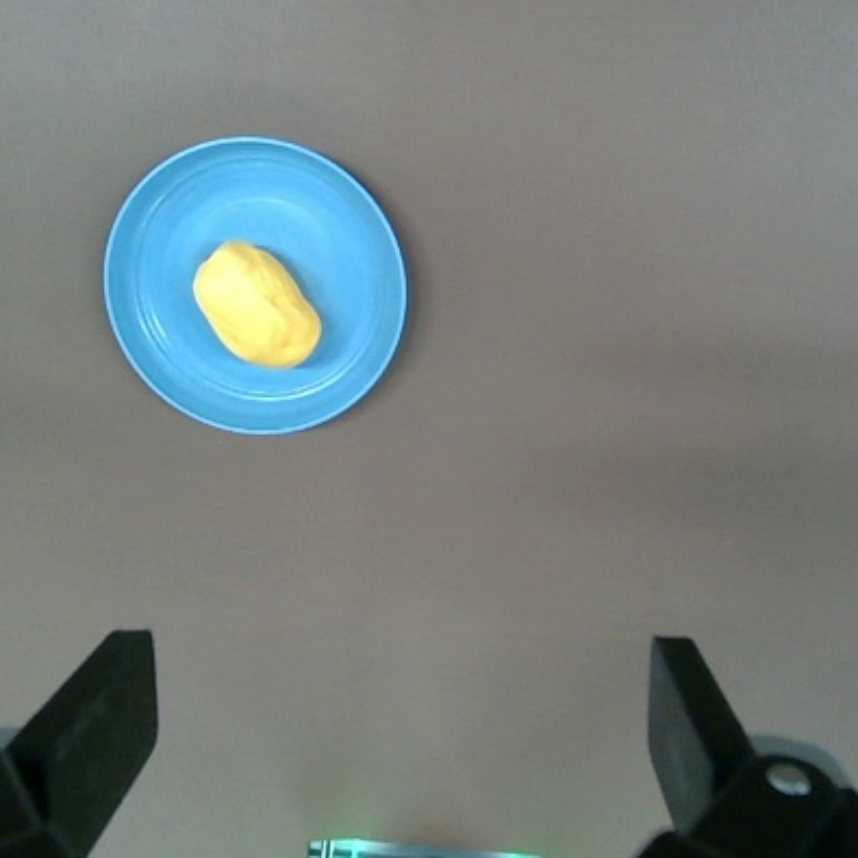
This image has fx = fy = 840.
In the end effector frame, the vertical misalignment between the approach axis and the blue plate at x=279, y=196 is 112 millimetres up.
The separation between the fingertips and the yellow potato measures 389 millimetres.
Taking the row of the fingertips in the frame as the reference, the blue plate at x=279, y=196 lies above it.
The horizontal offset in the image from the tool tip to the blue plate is 108 millimetres to the left.
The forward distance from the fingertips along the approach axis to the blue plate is 405 millimetres.
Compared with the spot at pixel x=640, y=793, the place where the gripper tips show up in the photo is higher.
